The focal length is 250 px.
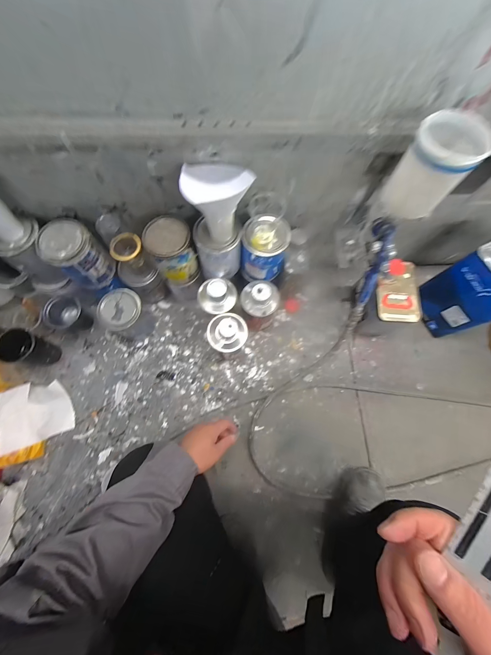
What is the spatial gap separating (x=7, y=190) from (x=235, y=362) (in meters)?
0.634

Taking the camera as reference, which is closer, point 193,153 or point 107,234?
point 193,153

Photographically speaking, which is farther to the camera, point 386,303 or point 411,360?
point 411,360

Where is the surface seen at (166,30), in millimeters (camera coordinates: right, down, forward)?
(-98, -365, 303)

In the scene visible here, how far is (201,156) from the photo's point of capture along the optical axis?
0.460m

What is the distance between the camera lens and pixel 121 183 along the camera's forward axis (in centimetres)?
50.2

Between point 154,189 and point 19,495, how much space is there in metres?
0.828

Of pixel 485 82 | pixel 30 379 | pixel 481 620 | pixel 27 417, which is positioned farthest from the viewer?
pixel 30 379

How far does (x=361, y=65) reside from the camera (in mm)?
336

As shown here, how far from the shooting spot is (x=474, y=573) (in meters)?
0.163

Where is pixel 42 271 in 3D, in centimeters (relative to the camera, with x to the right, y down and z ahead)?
(-50.6, -14.1, 61.5)

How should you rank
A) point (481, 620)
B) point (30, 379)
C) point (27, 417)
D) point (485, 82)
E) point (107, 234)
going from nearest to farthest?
point (481, 620)
point (485, 82)
point (107, 234)
point (27, 417)
point (30, 379)

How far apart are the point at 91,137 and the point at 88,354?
0.568 m

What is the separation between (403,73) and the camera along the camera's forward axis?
1.148 ft

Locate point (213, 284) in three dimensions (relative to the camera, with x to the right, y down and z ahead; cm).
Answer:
(-7.9, -10.5, 60.1)

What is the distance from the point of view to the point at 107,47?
0.320m

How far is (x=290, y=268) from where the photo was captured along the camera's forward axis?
0.637m

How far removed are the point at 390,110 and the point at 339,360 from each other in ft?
1.908

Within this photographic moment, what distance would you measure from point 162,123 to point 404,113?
38.9 cm

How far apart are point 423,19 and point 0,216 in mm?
750

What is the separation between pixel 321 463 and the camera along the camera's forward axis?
0.669m

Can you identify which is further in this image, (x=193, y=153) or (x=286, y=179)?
(x=286, y=179)

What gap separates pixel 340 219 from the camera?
0.614 metres
